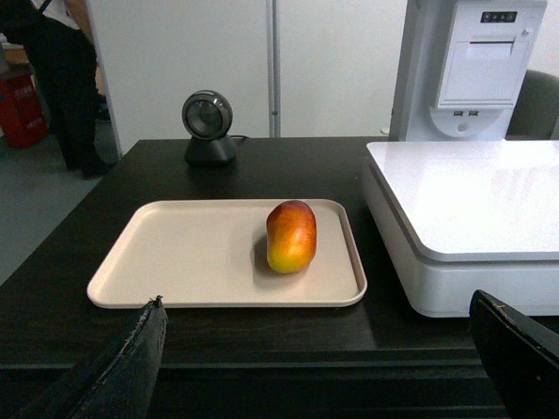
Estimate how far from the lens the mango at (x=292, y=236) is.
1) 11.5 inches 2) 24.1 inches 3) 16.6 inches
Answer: 3)
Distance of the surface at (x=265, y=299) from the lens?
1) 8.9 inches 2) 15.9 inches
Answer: 2)
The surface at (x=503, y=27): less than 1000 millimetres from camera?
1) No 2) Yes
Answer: 2)
